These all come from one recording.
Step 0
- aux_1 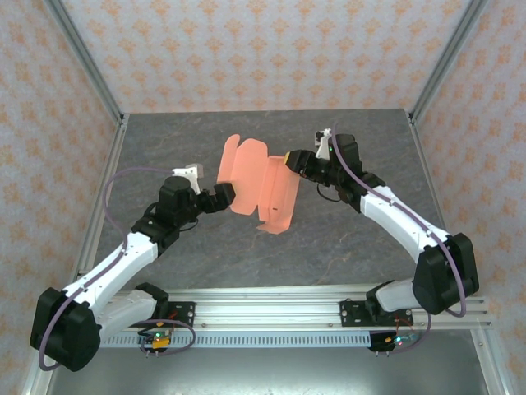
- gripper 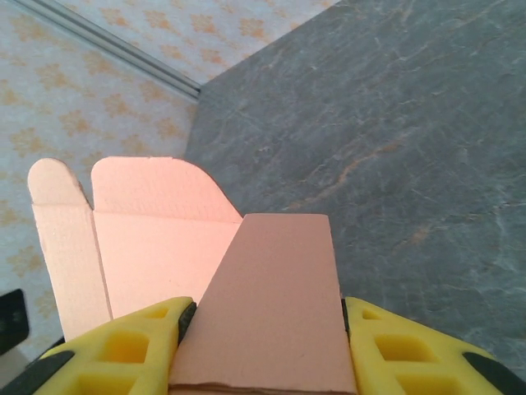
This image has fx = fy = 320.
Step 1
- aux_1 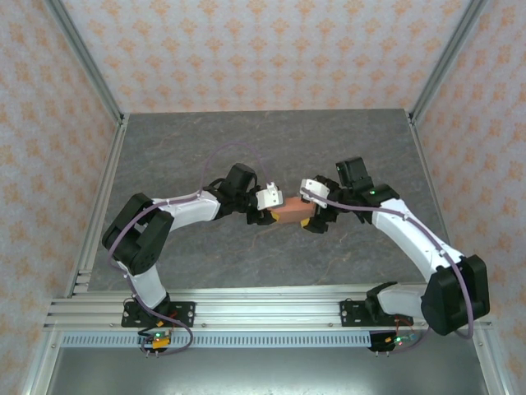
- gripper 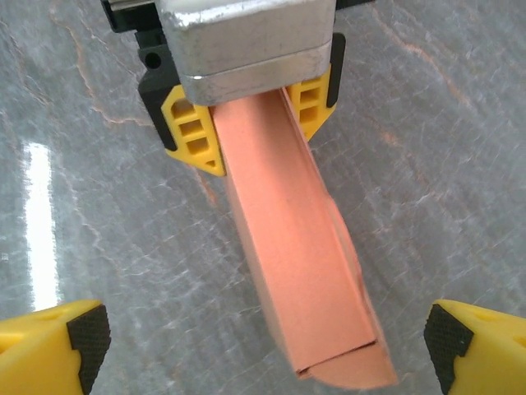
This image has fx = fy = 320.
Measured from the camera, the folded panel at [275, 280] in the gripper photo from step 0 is 9.7 cm away.
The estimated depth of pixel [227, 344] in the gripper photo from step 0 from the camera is 7.2 cm.
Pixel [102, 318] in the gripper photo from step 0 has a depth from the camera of 21.4 cm.
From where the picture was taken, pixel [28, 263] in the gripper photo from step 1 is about 21.1 cm away.
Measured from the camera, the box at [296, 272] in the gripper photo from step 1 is 13.9 cm away.
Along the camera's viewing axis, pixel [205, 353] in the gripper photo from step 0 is 7.0 cm out.
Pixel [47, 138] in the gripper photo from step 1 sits 23.6 cm from the camera.
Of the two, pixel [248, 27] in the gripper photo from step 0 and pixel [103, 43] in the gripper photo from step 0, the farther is pixel [103, 43] in the gripper photo from step 0.
